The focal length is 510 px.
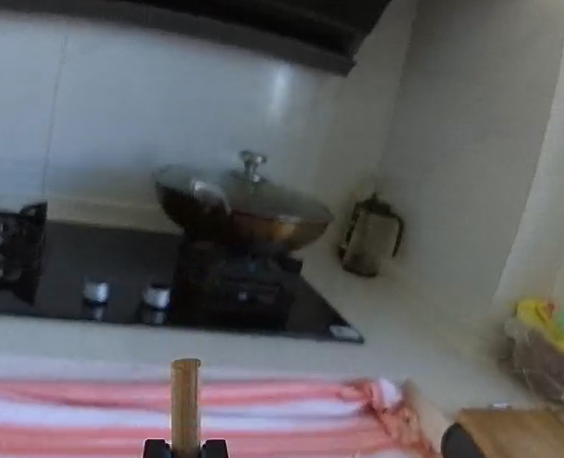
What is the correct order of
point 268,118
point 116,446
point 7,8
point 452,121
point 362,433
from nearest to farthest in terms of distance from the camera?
1. point 116,446
2. point 362,433
3. point 7,8
4. point 452,121
5. point 268,118

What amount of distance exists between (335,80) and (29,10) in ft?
2.26

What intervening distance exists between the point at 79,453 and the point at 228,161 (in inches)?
31.31

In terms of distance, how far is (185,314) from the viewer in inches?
28.16

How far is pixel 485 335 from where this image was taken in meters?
0.91

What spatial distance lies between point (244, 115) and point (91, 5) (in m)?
0.41

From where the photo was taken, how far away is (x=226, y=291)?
83.0 centimetres

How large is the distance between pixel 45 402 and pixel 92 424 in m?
0.06

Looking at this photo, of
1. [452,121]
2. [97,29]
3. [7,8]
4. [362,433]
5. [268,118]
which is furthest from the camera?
[268,118]

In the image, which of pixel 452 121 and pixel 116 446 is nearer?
pixel 116 446

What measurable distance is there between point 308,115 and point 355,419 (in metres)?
0.74

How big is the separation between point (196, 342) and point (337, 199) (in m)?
0.70

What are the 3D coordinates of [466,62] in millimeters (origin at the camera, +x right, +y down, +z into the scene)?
(410, -371, 1020)

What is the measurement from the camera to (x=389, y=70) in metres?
1.22

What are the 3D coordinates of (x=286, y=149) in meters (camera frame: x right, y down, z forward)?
(0.013, -0.186, 1.182)

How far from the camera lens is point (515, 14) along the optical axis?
34.97 inches

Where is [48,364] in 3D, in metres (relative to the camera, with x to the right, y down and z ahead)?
(-0.260, 0.147, 0.509)

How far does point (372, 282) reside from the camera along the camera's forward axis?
115.8cm

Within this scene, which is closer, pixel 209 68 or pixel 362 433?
pixel 362 433

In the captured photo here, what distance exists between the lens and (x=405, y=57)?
4.005 ft

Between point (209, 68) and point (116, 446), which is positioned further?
point (209, 68)

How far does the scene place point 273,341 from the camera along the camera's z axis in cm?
71.5

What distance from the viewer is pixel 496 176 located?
36.33 inches
